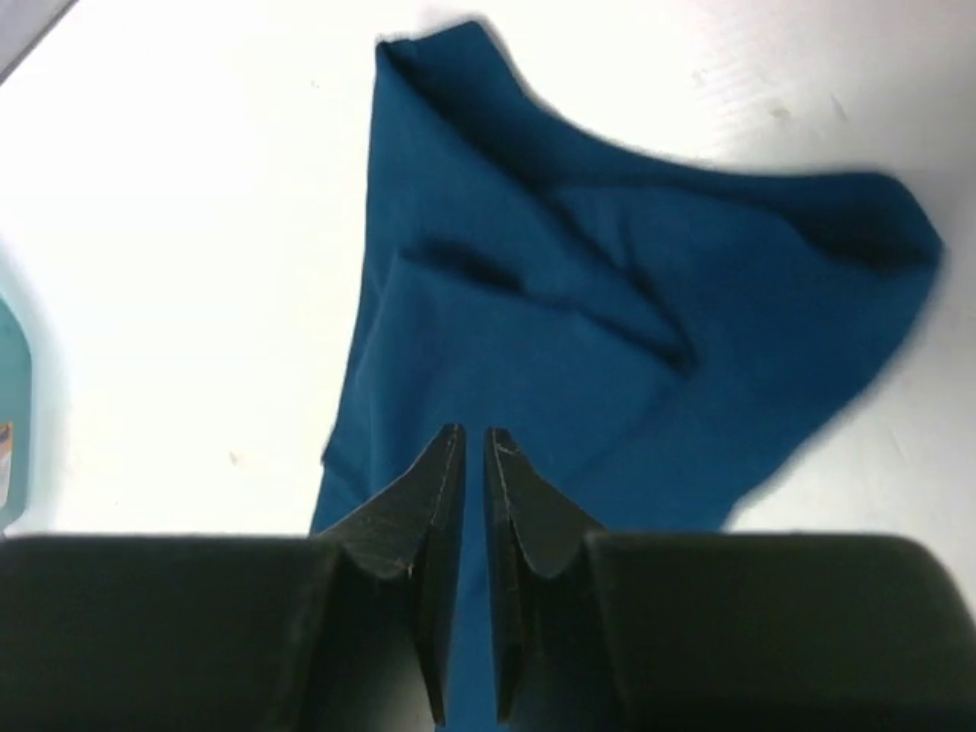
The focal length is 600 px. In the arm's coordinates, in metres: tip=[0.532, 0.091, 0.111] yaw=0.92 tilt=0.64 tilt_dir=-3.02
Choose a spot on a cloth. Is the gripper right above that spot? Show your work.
Cloth: pixel (662, 321)
Spot straight below the gripper: (597, 320)
Error right in the picture ≈ 0.024 m
Error up in the picture ≈ 0.003 m
Picture right, in the arm's axes = (cos(yaw), sin(yaw)) = (cos(0.92), sin(0.92)) = (0.606, 0.796)
Picture up, in the arm's axes = (-sin(yaw), cos(yaw)) = (-0.796, 0.606)
Move = error right × picture right + error up × picture up = 0.024 × (0.606, 0.796) + 0.003 × (-0.796, 0.606) = (0.012, 0.021) m
Target = tip + move = (0.532, 0.091) + (0.012, 0.021) = (0.544, 0.112) m
Distance to move = √(0.012² + 0.021²) = 0.024 m
Lined up (within 0.02 m)? 0.024 ≥ 0.02, so no
